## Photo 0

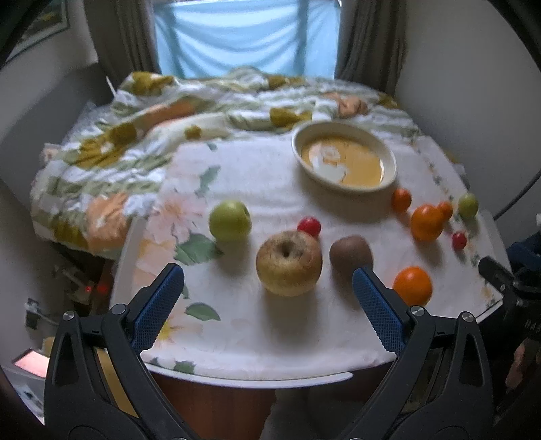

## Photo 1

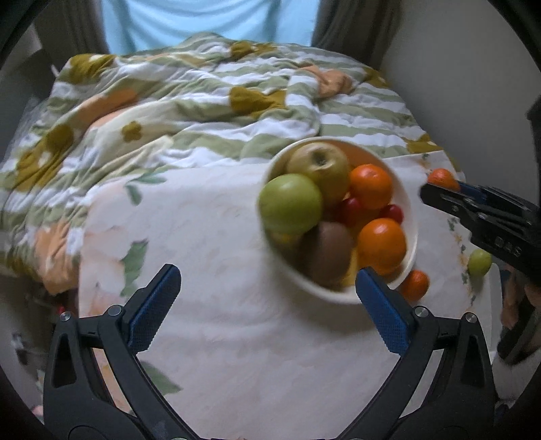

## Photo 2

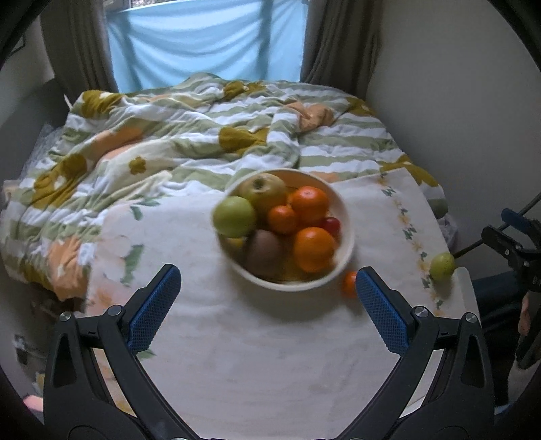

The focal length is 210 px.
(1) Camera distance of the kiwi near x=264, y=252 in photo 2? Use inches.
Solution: 9.8 in or so.
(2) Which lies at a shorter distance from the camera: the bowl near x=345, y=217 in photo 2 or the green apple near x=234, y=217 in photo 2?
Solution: The green apple sits closer.
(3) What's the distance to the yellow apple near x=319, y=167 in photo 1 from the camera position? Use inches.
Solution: About 7.6 in.
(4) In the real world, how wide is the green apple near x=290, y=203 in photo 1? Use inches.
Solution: The green apple near x=290, y=203 in photo 1: about 2.2 in.
